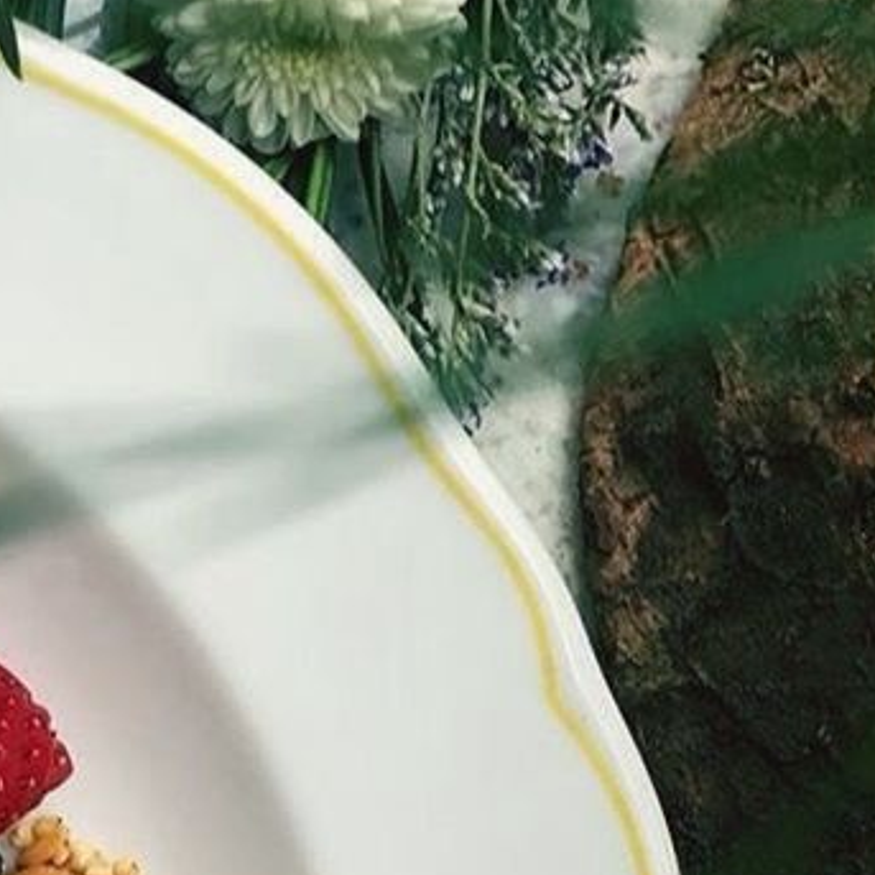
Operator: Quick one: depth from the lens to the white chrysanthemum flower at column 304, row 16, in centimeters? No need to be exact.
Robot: Around 39 cm.
